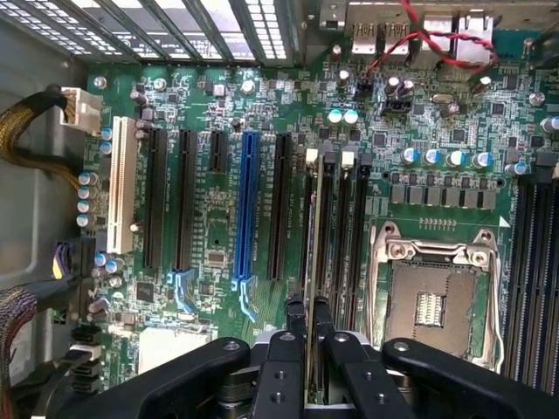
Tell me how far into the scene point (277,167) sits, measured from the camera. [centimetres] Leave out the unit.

20.7

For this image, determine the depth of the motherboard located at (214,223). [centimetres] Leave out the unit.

22.3

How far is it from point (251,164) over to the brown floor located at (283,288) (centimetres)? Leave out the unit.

no brown floor visible

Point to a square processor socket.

(437,297)

